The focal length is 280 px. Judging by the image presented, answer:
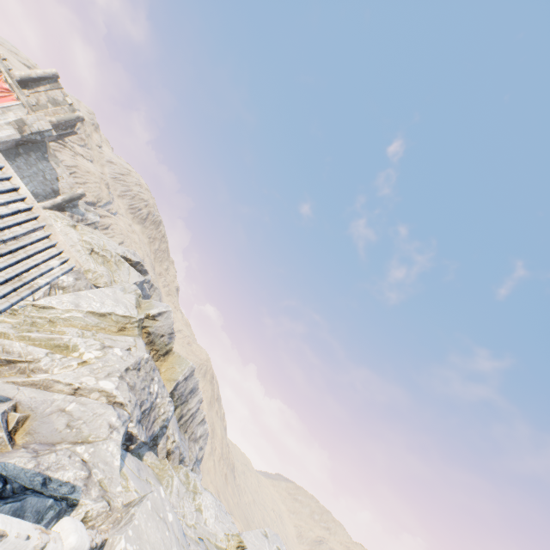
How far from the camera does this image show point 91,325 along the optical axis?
2247 centimetres

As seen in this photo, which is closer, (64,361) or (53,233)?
(53,233)

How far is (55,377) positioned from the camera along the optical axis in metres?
13.1

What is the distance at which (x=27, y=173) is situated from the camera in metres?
30.3

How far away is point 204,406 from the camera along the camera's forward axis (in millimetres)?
66750

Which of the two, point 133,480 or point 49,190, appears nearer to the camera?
point 133,480

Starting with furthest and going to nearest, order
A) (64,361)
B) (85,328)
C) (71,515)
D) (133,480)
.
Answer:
1. (85,328)
2. (64,361)
3. (133,480)
4. (71,515)

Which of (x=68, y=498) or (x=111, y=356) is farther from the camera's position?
(x=111, y=356)

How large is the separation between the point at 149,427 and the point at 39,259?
18104mm

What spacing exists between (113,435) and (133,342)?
12.1 metres

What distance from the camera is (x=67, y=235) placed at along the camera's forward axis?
1180 inches

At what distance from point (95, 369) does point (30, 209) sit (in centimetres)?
1286

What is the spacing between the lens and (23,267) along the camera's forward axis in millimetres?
4785

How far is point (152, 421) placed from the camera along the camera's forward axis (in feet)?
63.4

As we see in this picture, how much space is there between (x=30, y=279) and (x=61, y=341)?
46.3 ft

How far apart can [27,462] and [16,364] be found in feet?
23.5

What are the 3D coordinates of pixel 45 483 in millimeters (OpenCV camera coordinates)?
(-7352, 6690, 8828)

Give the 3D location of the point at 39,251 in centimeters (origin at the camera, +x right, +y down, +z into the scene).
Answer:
(-438, -44, 511)

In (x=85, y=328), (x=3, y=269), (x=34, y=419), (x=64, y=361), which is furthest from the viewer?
(x=85, y=328)

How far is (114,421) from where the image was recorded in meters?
12.4

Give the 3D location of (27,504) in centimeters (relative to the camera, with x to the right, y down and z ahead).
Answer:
(-674, 622, 747)

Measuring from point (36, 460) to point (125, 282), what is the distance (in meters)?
25.3

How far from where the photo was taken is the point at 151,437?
1900 cm
